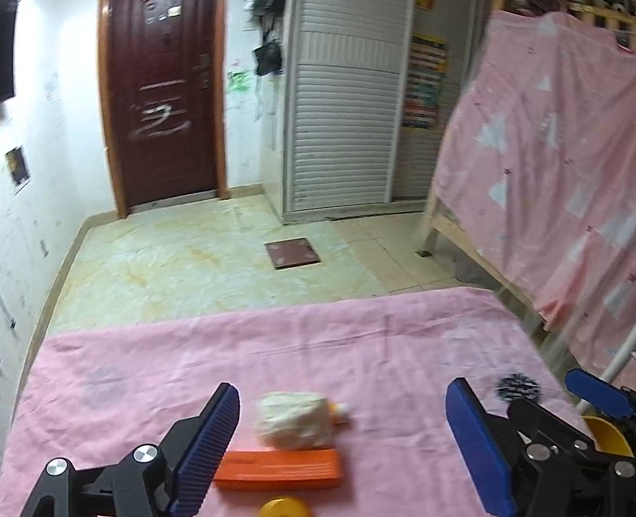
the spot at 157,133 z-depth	7 feet.
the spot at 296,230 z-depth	7 feet.
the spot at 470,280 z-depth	5 feet.
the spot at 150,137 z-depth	7 feet.
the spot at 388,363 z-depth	1 foot.
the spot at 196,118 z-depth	7 feet.
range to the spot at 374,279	6 feet.
